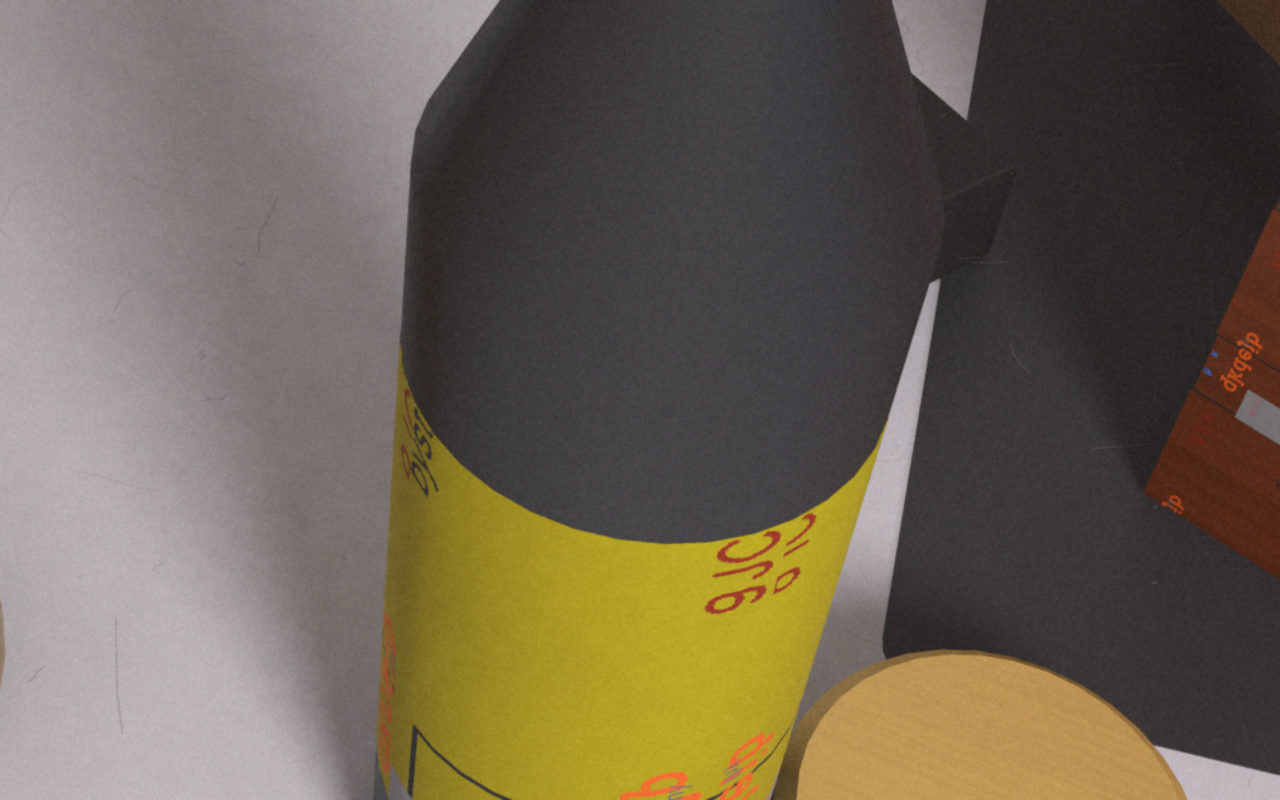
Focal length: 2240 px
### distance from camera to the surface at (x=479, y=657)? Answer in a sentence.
The surface at (x=479, y=657) lies at roughly 0.351 metres from the camera.

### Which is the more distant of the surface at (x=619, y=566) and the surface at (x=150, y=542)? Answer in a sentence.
Comparing the surface at (x=150, y=542) and the surface at (x=619, y=566), the more distant object is the surface at (x=150, y=542).

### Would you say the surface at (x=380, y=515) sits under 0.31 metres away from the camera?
no

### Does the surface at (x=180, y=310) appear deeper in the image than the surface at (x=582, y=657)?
yes

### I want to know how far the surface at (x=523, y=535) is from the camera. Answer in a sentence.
The surface at (x=523, y=535) is at a depth of 0.324 metres.

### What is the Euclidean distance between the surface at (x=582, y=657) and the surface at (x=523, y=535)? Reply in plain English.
Straight-line distance, the surface at (x=582, y=657) to the surface at (x=523, y=535): 0.027 metres.

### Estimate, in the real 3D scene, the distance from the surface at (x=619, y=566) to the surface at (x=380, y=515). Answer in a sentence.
distance from the surface at (x=619, y=566) to the surface at (x=380, y=515) is roughly 0.191 metres

